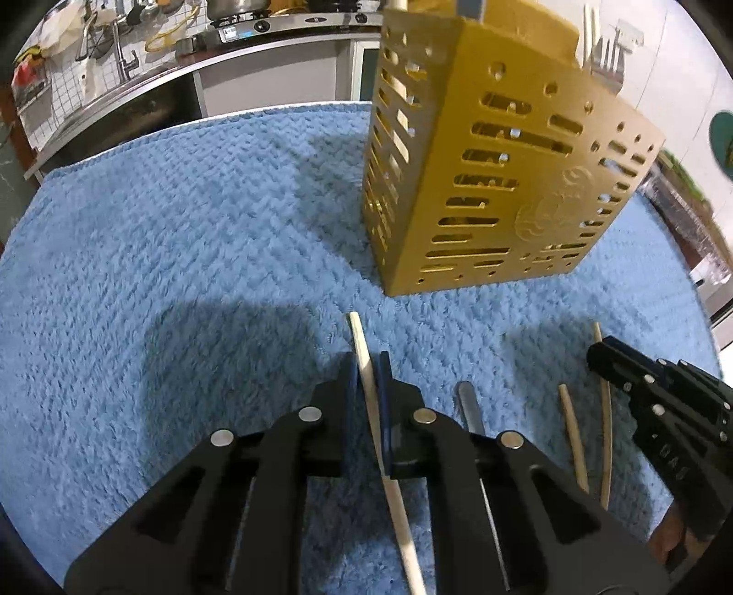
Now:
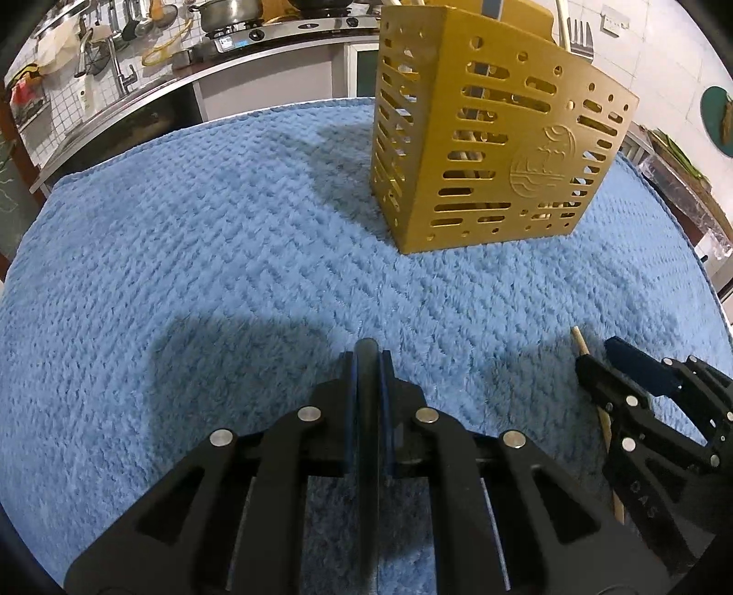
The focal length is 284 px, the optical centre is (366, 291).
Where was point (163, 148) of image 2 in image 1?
[150, 148]
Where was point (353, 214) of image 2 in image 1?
[338, 245]
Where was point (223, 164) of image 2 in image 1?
[207, 173]
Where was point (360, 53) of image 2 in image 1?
[367, 50]
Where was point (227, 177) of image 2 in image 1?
[209, 190]
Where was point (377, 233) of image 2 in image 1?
[362, 270]
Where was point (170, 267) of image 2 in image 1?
[146, 291]
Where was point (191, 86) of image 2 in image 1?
[192, 75]
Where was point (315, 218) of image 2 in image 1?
[296, 248]
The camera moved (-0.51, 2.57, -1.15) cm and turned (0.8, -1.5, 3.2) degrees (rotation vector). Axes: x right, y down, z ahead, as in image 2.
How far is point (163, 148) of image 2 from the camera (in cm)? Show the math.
Same point in image 1: (150, 148)
Lens distortion: too large to triangulate
Depth by eye ≈ 24.4 cm
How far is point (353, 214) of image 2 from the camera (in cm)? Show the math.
Same point in image 1: (338, 245)
Lens distortion: small
Without the rotation = (338, 245) rotated by (-0.8, 1.5, -3.2) degrees = (343, 251)
Parallax in y = 251 − 214 = 37 px
Pixels from centre = 251 − 291 = -40 px
Depth = (focal length × move down − pixels from centre × move ahead) ÷ parallax = (284 × 2.57 − (-40) × (-1.15)) ÷ 37 = (729.88 − 46) ÷ 37 = 683.88 ÷ 37 = 18.5 cm
